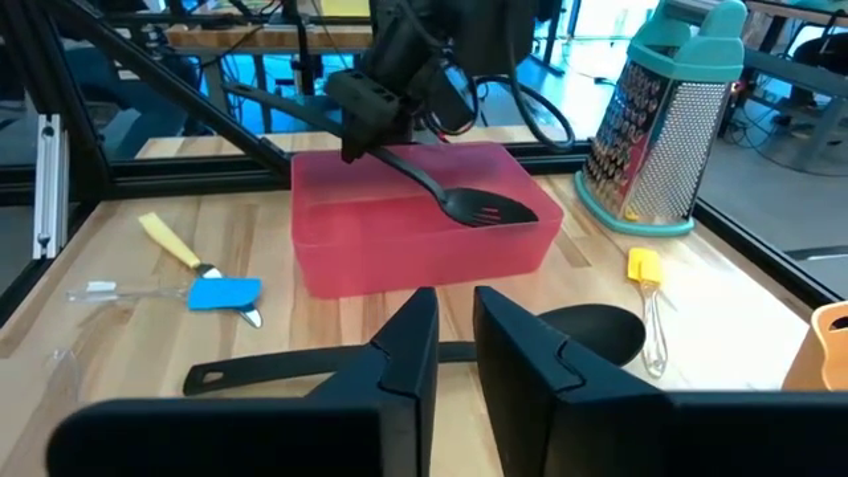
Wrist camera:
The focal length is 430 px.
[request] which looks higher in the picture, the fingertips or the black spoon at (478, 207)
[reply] The black spoon at (478, 207).
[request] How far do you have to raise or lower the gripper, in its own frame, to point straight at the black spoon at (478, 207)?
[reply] 6.7cm down.
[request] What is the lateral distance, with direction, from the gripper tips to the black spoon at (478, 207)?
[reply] 4.5cm to the right.
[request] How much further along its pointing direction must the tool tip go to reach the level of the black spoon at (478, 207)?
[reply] 31.4cm.
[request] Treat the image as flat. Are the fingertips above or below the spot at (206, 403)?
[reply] Above.
